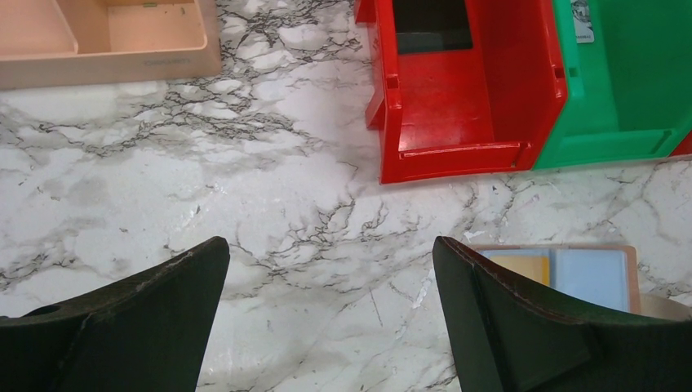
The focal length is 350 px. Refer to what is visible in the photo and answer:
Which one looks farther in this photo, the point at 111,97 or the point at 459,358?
the point at 111,97

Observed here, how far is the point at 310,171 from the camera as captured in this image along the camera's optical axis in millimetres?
282

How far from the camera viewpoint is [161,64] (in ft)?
0.828

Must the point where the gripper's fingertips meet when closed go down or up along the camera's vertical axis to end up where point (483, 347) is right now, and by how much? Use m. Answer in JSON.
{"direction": "down", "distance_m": 0.022}

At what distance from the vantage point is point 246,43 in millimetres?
285

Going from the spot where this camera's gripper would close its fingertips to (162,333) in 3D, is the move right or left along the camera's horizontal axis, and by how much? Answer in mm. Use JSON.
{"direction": "left", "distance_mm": 43}

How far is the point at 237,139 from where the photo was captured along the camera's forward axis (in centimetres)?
27.8

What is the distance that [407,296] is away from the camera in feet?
0.927

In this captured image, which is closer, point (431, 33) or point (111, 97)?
point (111, 97)

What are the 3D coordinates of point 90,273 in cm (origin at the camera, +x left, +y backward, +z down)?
(19.1, -25.7, 5.4)

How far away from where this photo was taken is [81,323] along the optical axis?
0.065m

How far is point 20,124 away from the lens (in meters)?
0.260

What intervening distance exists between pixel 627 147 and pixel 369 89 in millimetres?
208

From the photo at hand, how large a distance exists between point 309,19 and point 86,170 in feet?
0.691

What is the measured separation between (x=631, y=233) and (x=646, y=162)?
67mm

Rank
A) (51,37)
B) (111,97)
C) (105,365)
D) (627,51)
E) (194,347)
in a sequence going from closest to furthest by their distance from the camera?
(105,365) < (194,347) < (51,37) < (111,97) < (627,51)

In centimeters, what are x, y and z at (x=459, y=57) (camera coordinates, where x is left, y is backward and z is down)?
(-9.5, -30.4, -12.3)

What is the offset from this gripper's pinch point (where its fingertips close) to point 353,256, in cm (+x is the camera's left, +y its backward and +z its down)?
(-1.1, -13.1, 2.6)

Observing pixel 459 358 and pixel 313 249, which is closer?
pixel 459 358

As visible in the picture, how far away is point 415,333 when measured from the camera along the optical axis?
0.281m

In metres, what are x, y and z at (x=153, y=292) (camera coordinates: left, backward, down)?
(0.050, -0.089, 0.024)

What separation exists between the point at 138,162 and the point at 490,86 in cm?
29.1

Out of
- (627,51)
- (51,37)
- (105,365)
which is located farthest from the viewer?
(627,51)

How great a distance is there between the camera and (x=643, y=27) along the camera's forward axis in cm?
28.6

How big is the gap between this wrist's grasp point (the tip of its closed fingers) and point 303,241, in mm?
131

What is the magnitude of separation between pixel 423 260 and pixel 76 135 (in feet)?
0.934

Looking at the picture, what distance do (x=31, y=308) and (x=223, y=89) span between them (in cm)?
21.1
